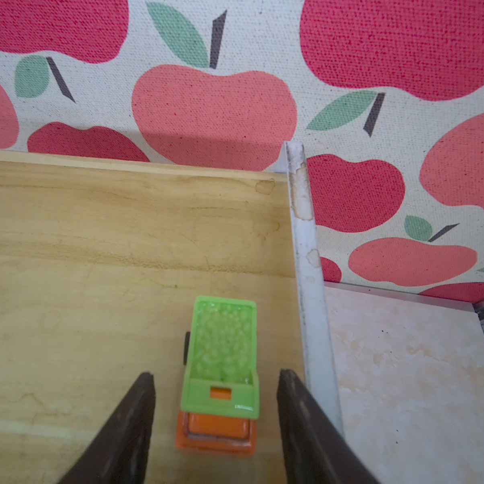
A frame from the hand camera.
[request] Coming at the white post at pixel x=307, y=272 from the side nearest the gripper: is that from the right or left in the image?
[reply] left
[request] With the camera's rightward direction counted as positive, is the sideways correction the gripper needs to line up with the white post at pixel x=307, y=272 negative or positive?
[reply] positive
